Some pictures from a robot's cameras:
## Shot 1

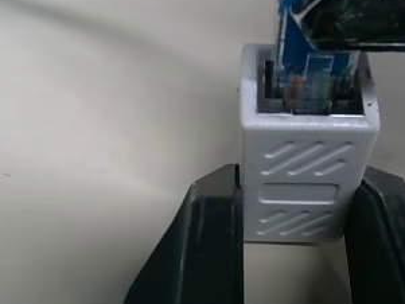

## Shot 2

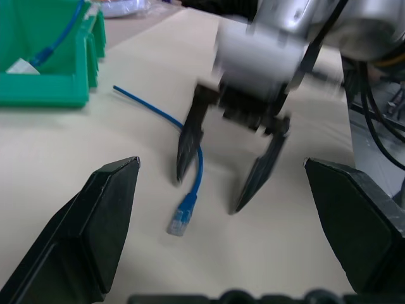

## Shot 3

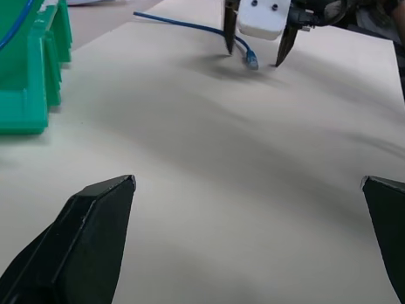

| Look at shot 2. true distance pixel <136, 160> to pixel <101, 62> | 306 mm |
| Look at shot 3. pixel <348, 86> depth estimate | 414 mm |
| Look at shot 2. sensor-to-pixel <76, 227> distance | 60 mm |
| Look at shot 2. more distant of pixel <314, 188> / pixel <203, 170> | Pixel <203, 170> |
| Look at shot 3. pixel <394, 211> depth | 84 mm |
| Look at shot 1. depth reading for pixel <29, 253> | 103 mm |
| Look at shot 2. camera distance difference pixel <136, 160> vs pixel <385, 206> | 36 mm |
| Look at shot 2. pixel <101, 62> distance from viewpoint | 352 mm |
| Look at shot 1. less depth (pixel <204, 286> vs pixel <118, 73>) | Pixel <204, 286> |
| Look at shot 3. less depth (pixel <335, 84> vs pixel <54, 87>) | Pixel <54, 87> |
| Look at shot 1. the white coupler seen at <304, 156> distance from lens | 80 mm |
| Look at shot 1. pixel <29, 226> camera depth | 107 mm |
